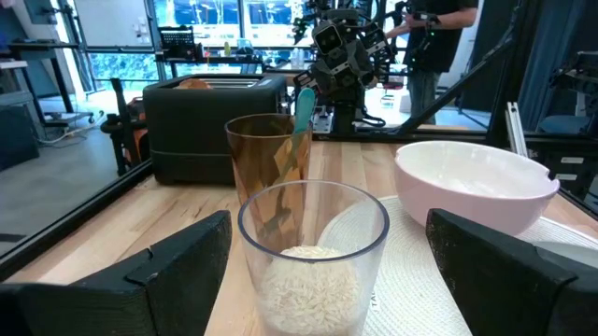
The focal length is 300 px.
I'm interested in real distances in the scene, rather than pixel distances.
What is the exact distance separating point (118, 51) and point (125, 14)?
1.882ft

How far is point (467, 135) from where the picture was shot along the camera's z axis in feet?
2.58

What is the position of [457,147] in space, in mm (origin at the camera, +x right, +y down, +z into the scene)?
(243, -37, 469)

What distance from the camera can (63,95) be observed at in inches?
167.18

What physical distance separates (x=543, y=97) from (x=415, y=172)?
3.59 metres

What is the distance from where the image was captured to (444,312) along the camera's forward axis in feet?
0.95

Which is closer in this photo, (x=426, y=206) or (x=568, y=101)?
(x=426, y=206)

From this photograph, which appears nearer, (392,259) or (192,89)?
(392,259)

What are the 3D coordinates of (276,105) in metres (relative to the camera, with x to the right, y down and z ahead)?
(-0.043, -0.110, 0.506)

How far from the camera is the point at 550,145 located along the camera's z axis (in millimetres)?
726

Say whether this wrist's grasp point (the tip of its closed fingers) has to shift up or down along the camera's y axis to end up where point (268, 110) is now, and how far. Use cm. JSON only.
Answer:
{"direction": "up", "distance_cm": 11.6}

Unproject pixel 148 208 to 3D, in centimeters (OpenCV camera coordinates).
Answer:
(-24.1, 5.9, 47.2)

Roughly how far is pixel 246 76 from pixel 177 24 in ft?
15.72

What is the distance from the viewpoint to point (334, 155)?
0.69 m

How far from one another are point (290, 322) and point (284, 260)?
0.164 feet

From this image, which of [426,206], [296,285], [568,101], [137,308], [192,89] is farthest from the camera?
[568,101]

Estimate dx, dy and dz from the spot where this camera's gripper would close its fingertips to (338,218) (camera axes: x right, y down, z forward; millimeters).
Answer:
(16, 15, 104)

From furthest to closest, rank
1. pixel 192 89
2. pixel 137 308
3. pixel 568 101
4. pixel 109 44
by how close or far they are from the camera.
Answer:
pixel 109 44 → pixel 568 101 → pixel 192 89 → pixel 137 308

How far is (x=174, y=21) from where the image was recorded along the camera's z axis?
15.062 feet

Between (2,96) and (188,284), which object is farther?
(2,96)

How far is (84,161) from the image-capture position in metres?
3.08

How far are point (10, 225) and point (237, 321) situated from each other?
2.61 meters

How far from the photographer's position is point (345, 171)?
23.81 inches

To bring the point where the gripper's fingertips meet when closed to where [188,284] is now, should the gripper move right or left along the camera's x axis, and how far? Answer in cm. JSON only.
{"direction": "left", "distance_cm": 3.8}

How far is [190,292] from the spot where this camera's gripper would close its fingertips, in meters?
0.05

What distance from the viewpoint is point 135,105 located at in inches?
103.70

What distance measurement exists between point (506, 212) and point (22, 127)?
13.574 feet
